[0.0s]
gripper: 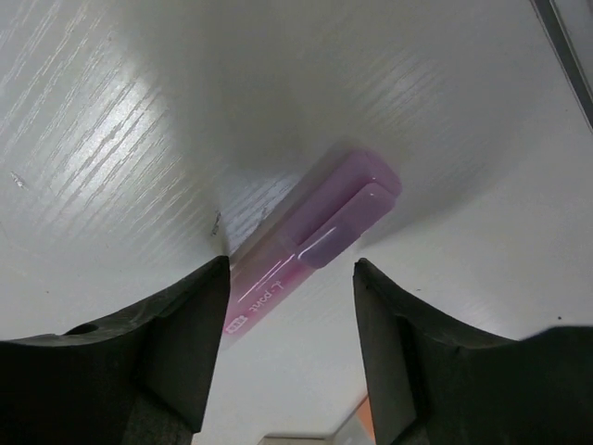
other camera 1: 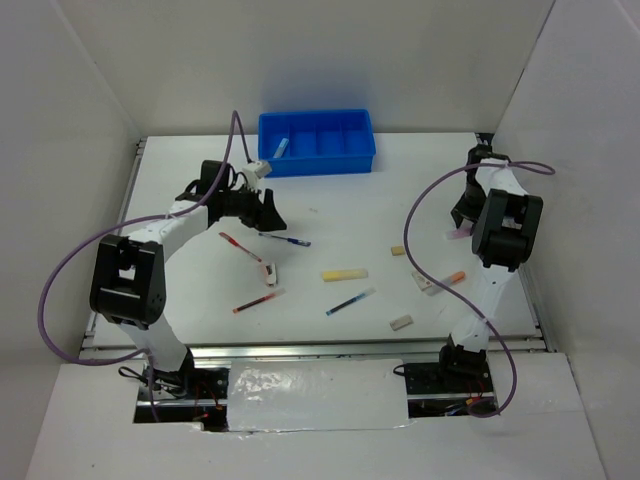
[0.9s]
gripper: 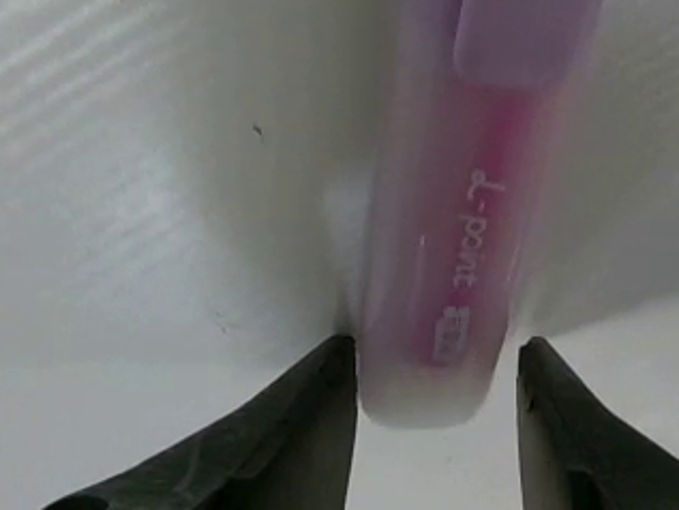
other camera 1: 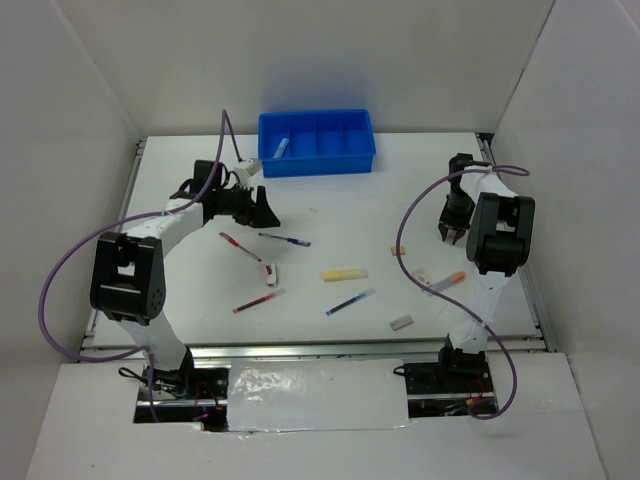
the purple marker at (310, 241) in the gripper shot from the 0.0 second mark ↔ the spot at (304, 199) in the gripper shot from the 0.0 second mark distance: 0.018 m.
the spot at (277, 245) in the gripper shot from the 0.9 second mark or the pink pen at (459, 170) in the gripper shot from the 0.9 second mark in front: The pink pen at (459, 170) in the gripper shot from the 0.9 second mark.
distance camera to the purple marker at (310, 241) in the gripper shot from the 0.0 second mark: 0.127 m.
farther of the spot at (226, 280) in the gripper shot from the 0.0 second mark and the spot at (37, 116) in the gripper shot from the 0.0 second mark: The spot at (226, 280) in the gripper shot from the 0.0 second mark.
